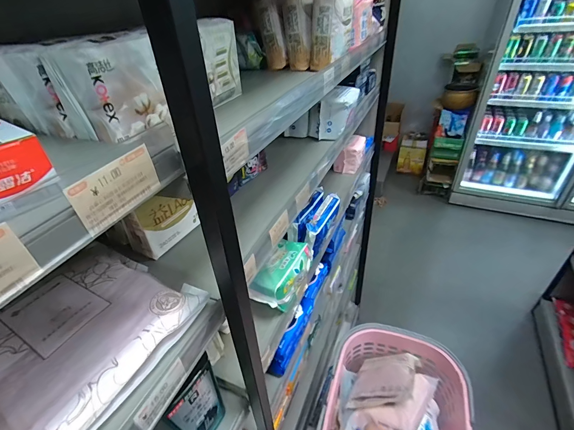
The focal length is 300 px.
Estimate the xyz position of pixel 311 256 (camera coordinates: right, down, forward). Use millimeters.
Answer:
(48, 82, 589)

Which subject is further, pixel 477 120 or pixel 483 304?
pixel 477 120

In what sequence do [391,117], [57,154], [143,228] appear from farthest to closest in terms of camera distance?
[391,117] > [143,228] > [57,154]

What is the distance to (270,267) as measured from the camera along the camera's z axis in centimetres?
51.9

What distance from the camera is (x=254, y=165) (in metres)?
0.532

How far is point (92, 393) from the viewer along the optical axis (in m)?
0.235

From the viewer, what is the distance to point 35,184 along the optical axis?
0.163 metres

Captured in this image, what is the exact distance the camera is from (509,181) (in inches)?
91.02

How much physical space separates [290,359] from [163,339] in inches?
16.11

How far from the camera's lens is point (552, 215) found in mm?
2199

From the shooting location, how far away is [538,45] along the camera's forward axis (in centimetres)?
176.7

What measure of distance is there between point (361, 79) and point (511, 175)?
83.03 inches

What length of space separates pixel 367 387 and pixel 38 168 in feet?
2.555

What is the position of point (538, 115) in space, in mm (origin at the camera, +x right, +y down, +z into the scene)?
(1606, -634, 1933)

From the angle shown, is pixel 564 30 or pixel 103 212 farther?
pixel 564 30

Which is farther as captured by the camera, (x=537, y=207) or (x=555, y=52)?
(x=537, y=207)

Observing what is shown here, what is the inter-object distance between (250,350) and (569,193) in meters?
2.788

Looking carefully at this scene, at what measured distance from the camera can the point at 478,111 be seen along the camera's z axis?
2079 mm

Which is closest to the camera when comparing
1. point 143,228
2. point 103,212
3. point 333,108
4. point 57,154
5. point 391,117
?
point 103,212

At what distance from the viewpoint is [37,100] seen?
0.254 metres

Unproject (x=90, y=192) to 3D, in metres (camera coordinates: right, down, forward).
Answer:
(-0.105, -0.012, 0.161)

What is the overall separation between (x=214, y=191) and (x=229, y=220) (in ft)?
0.108

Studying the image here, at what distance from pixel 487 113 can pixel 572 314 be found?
4.388 feet
